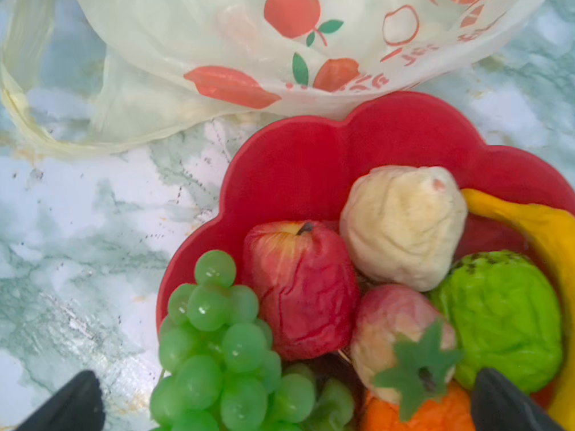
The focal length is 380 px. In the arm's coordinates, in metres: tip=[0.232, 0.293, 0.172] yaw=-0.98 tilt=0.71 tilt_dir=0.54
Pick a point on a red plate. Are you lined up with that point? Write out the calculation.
Red plate: at (291, 173)
Where the gripper would land if lowered straight down: (270, 342)
Gap right in the picture ≈ 0.014 m
Gap up in the picture ≈ 0.086 m
Picture right, in the arm's axes = (cos(yaw), sin(yaw)) = (cos(-0.98), sin(-0.98)) = (0.557, -0.830)
Picture up, in the arm's axes = (-sin(yaw), cos(yaw)) = (0.830, 0.557)
Move = gap right × picture right + gap up × picture up = 0.014 × (0.557, -0.830) + 0.086 × (0.830, 0.557) = (0.079, 0.036) m
Goal = tip + move = (0.232, 0.293) + (0.079, 0.036) = (0.311, 0.329) m
Length of the move = √(0.079² + 0.036²) = 0.087 m
Lined up (within 0.02 m)? 0.087 ≥ 0.02, so no
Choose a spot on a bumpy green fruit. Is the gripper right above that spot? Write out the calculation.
Bumpy green fruit: at (497, 301)
Where the gripper would land if lowered straight down: (270, 342)
Gap right in the picture ≈ 0.115 m
Gap up in the picture ≈ 0.015 m
Picture right, in the arm's axes = (cos(yaw), sin(yaw)) = (cos(-0.98), sin(-0.98)) = (0.557, -0.830)
Picture up, in the arm's axes = (-sin(yaw), cos(yaw)) = (0.830, 0.557)
Move = gap right × picture right + gap up × picture up = 0.115 × (0.557, -0.830) + 0.015 × (0.830, 0.557) = (0.077, -0.087) m
Goal = tip + move = (0.232, 0.293) + (0.077, -0.087) = (0.309, 0.206) m
Length of the move = √(0.077² + (-0.087)²) = 0.116 m
Lined up (within 0.02 m)? 0.116 ≥ 0.02, so no
